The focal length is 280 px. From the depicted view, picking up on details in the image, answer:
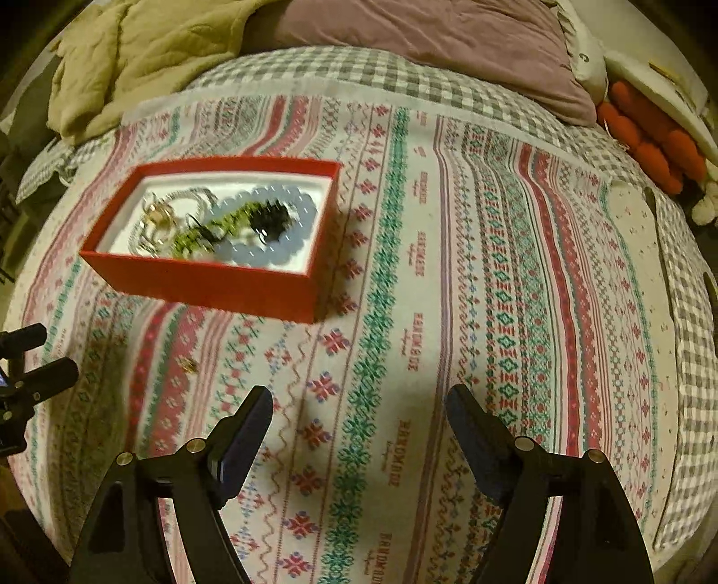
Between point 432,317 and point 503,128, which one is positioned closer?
point 432,317

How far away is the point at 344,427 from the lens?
0.486 feet

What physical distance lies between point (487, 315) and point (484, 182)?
14.5 centimetres

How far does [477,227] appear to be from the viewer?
20.9cm

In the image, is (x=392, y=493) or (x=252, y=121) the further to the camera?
(x=252, y=121)

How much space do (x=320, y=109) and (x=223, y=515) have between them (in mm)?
383

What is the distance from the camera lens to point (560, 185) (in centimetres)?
26.4

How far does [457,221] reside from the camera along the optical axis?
0.211 metres

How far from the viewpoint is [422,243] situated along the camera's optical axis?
20.4cm

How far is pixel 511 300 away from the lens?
0.189 meters

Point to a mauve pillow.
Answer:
(426,40)

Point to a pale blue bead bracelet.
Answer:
[278,258]

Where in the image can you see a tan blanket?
(134,49)

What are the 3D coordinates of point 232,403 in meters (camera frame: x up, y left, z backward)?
(-0.052, 0.077, -0.148)

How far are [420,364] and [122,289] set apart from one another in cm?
22.7

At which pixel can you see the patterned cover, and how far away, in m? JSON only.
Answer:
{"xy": [493, 314], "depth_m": 0.181}

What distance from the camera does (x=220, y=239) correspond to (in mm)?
138

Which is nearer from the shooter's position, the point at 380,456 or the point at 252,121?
the point at 380,456

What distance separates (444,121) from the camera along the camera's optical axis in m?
0.252

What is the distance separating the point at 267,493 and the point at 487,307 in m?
0.186

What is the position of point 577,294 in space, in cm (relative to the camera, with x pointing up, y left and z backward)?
(2.0, -19.7, -19.5)
